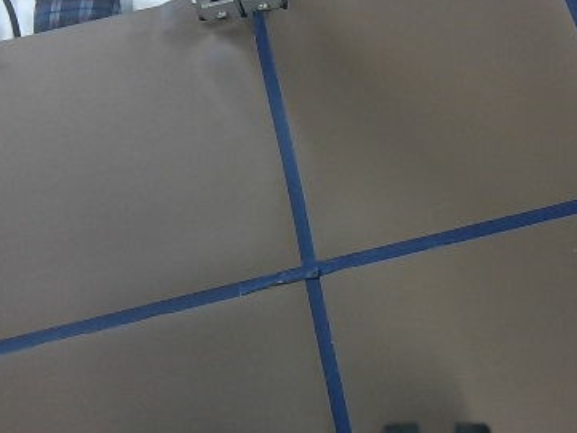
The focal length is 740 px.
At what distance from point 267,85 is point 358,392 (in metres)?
0.237

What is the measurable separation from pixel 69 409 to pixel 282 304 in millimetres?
154

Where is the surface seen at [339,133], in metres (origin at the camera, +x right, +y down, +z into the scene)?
(0.038, -0.061, 0.543)

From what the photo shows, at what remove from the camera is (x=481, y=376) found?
475 mm

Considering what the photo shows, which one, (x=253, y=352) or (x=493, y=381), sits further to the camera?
(x=253, y=352)

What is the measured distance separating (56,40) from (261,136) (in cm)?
18.7

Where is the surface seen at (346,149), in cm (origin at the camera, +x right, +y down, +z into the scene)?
(4.2, -4.9, 53.9)

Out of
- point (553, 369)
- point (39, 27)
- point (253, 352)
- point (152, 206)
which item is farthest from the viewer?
point (39, 27)

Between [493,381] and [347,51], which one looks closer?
[493,381]

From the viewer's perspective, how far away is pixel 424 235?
0.510 metres

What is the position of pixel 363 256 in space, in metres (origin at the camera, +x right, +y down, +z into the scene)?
(0.052, 0.028, 0.513)

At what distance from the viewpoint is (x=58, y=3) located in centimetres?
67.7

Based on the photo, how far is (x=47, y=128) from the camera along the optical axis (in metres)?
0.582

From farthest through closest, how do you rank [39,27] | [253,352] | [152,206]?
[39,27] > [152,206] > [253,352]

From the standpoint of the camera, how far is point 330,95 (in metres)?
0.554

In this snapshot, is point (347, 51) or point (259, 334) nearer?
point (259, 334)

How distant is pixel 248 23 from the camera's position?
0.583 m

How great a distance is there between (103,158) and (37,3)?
207 millimetres

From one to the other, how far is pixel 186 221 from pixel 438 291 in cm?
18.6

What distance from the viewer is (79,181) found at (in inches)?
22.19

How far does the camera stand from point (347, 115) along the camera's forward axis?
1.794 feet

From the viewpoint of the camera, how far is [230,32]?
0.583 metres

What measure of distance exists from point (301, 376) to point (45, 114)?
11.01 inches
